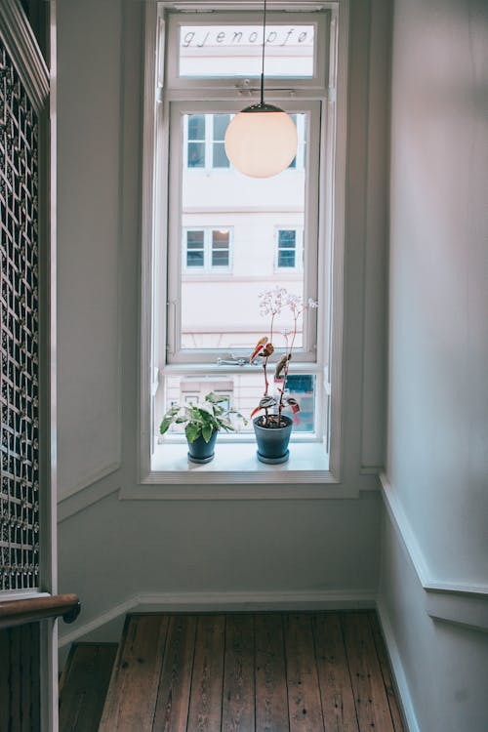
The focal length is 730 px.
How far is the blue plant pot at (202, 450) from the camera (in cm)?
328.9
